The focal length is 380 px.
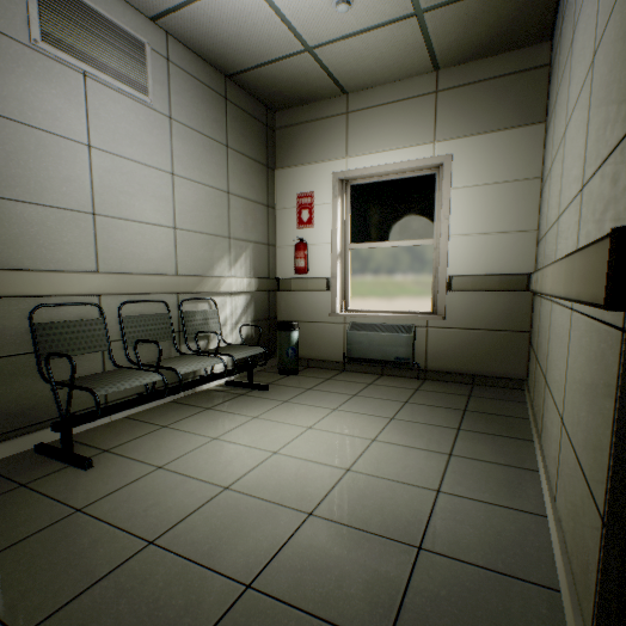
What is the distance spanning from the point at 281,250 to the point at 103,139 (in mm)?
2590

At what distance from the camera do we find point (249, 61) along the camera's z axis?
393 cm

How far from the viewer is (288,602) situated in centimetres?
124

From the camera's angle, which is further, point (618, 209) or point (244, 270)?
point (244, 270)

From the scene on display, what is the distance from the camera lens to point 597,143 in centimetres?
140

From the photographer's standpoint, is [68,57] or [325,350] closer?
[68,57]

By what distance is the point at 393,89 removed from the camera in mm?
4441

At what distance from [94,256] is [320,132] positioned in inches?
125

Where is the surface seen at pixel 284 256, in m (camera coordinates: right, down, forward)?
(-0.39, -0.74, 5.16)

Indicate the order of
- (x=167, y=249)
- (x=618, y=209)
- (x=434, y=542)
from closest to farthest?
(x=618, y=209) → (x=434, y=542) → (x=167, y=249)

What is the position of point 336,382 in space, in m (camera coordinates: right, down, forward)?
(0.25, 0.80, 4.26)

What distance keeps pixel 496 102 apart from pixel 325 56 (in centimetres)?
175

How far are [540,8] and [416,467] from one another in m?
3.75

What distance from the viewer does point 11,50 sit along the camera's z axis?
237 centimetres

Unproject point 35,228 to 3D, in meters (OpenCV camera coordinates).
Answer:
(-1.85, -0.55, 2.48)

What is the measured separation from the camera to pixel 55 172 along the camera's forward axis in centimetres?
260

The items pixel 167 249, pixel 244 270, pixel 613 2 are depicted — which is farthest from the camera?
pixel 244 270

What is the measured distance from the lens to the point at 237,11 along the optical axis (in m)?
3.24

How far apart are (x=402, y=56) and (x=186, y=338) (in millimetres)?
3449

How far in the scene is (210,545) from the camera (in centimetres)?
152

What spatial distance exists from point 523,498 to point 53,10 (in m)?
4.10

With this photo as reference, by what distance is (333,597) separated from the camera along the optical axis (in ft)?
4.16
